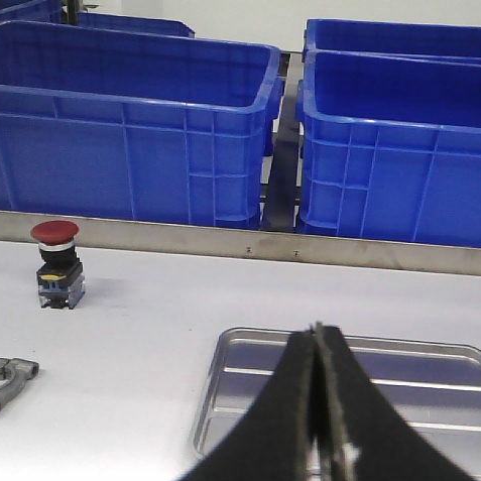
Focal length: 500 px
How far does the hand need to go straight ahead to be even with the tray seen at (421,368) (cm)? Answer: Projected onto the approach axis, the distance from the fingertips to the tray seen at (421,368) comes to 26.3 cm.
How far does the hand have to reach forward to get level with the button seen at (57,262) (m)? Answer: Measured along the approach axis, the fingertips are short of the button seen at (57,262) by 0.317 m.
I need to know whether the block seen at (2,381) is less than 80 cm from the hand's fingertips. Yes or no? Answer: Yes
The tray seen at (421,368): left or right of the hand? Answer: The tray seen at (421,368) is positioned to the gripper's right.
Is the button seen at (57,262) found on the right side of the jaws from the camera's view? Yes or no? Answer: No
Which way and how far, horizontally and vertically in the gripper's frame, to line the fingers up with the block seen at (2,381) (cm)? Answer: Aligning the claw with the block seen at (2,381) in the gripper's frame takes 23.1 cm left and 16.6 cm down.
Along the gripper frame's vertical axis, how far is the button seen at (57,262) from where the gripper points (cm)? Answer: The gripper's vertical error to the button seen at (57,262), expressed in its own frame, is 11.6 cm down.
